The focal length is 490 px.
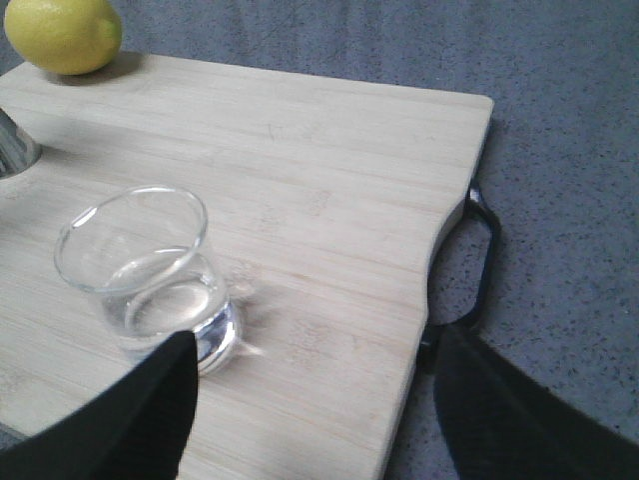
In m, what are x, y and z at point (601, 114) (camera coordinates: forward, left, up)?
(0.320, -0.181, 0.074)

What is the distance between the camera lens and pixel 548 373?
0.641ft

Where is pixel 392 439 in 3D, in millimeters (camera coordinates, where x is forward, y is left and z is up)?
(173, -24, -74)

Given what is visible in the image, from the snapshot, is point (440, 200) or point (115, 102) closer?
point (440, 200)

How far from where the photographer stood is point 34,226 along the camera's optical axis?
26.0 cm

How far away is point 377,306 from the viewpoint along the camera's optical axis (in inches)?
7.95

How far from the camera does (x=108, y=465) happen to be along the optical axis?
0.223 ft

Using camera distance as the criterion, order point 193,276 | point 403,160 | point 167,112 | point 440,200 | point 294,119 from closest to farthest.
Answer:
1. point 193,276
2. point 440,200
3. point 403,160
4. point 294,119
5. point 167,112

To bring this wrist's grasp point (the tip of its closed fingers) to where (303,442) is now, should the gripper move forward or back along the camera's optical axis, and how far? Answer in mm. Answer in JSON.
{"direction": "forward", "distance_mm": 48}

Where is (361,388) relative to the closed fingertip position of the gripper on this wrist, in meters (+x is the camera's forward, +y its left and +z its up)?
(0.060, -0.013, -0.025)

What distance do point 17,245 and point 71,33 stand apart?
17.0 centimetres

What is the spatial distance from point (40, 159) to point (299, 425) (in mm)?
241

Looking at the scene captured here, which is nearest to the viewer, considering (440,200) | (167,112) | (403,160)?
(440,200)

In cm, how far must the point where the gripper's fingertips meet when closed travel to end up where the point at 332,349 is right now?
7.4

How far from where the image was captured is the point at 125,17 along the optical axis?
514 millimetres

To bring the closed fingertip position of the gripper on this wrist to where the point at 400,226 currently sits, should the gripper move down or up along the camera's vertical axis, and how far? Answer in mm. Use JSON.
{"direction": "up", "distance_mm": 33}

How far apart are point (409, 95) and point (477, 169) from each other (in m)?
0.070

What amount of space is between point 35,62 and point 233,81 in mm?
145

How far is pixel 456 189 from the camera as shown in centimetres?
25.0

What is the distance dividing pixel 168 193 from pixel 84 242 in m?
0.034

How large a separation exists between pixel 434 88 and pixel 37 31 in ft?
0.925

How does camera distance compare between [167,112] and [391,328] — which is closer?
[391,328]

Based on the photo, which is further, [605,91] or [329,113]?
[605,91]

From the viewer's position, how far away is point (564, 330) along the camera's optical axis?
0.684 ft

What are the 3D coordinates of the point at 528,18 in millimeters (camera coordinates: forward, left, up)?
(436, -181, 186)

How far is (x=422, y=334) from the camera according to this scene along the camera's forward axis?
0.193 meters

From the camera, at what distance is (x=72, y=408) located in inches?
7.15
